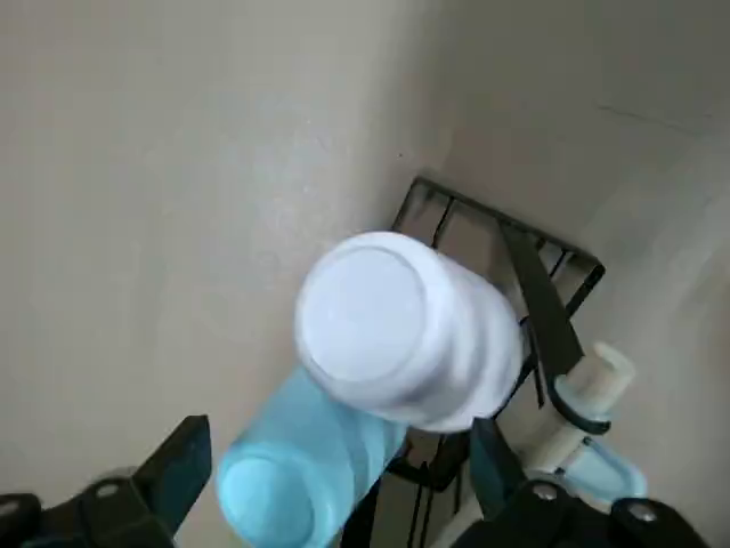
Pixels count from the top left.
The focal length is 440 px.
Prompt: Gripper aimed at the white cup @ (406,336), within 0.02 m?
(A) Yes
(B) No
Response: (B)

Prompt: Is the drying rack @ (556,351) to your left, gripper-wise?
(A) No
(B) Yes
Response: (A)

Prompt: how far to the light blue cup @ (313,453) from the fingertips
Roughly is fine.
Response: 0.03 m

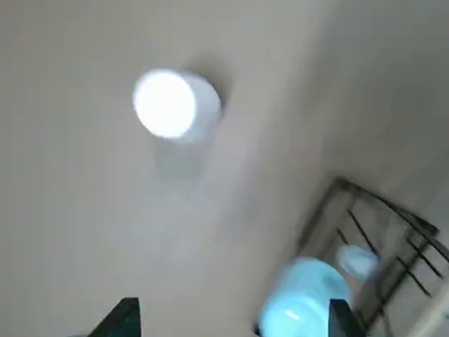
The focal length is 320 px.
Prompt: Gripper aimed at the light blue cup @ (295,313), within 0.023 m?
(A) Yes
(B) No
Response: (B)

